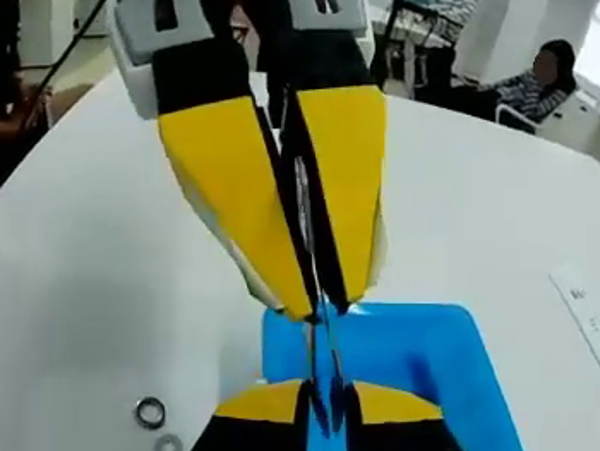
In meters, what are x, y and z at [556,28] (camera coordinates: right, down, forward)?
(2.745, -2.169, 2.780)

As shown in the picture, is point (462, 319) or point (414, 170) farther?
point (414, 170)

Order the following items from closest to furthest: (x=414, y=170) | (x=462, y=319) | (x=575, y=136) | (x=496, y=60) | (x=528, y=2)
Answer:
1. (x=462, y=319)
2. (x=414, y=170)
3. (x=575, y=136)
4. (x=528, y=2)
5. (x=496, y=60)

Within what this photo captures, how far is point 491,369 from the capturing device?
0.16m

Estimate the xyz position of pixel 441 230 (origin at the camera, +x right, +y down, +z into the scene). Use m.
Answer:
(0.141, 0.005, 0.343)

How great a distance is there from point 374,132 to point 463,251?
289 millimetres

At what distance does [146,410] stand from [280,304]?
155 mm

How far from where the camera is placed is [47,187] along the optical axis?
0.28 m

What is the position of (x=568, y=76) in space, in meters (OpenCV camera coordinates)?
(1.391, -0.789, 1.398)

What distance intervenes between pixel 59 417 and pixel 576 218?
643 millimetres

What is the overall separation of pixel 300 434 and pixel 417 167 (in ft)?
1.34

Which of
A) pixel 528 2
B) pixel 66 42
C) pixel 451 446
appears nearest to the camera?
pixel 451 446

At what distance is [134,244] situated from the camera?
10.02 inches

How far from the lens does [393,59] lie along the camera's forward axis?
2.08m

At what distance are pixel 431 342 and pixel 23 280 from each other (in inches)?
11.14

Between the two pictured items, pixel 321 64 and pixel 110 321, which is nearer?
pixel 321 64

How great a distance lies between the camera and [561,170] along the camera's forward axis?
592mm

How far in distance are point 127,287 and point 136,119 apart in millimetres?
258

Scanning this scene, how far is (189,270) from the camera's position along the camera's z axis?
0.25 meters

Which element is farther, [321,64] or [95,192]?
[95,192]

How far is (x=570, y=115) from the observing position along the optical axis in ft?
7.49

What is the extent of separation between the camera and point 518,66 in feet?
10.30

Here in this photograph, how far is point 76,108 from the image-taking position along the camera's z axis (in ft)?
1.31
